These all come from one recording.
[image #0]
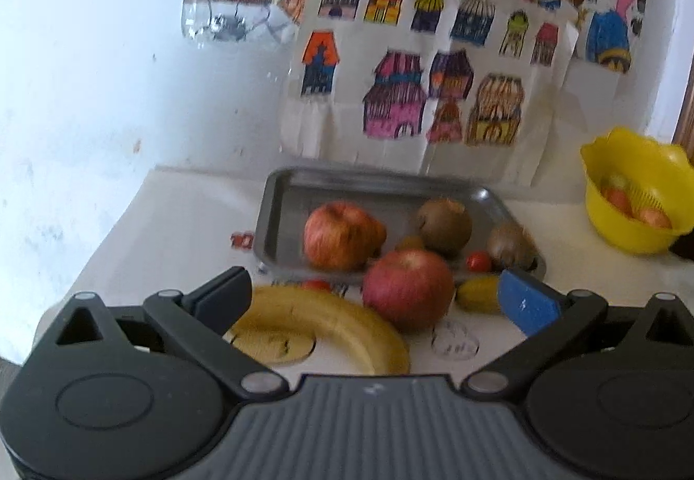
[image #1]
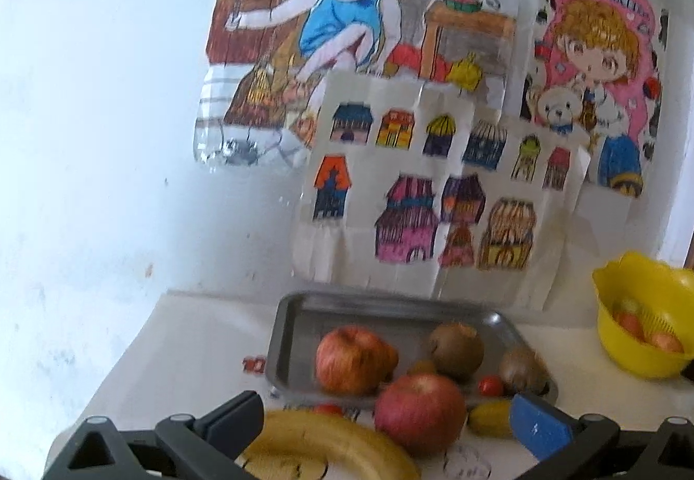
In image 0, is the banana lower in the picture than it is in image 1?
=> no
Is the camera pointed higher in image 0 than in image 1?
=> no
